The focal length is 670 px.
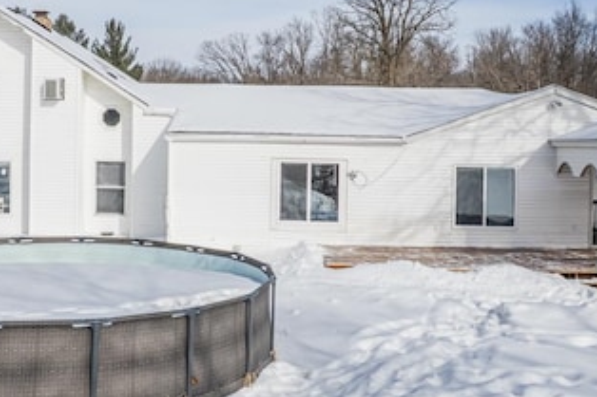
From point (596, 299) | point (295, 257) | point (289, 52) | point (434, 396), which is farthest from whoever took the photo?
point (289, 52)

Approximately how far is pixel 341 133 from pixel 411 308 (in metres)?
5.95

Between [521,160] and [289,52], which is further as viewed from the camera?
[289,52]

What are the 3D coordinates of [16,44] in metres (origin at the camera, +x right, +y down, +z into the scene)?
(-7.03, -3.83, 16.06)

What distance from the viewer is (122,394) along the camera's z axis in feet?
18.6

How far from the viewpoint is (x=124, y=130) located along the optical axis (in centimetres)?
1635

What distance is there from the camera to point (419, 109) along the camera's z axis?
1717 centimetres

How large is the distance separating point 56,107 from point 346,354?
36.5 feet

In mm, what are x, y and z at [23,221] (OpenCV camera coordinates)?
(-6730, 547, 16143)

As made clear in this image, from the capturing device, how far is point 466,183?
1493 centimetres

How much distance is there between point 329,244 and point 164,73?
4542 cm

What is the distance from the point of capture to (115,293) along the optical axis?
10006mm

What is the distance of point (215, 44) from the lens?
52.3 metres

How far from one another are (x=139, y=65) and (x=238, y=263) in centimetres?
3441

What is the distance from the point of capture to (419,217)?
14.9 m

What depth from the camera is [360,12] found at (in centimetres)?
4135

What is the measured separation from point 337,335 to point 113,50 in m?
32.2

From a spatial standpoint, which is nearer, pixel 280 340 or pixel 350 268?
pixel 280 340

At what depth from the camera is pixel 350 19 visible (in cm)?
4234

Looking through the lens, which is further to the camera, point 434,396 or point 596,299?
point 596,299

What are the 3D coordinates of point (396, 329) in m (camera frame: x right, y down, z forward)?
(1.20, 1.61, 8.61)

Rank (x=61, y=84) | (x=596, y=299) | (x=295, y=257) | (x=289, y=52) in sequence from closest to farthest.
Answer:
(x=596, y=299) → (x=295, y=257) → (x=61, y=84) → (x=289, y=52)

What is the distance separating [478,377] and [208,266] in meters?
5.78
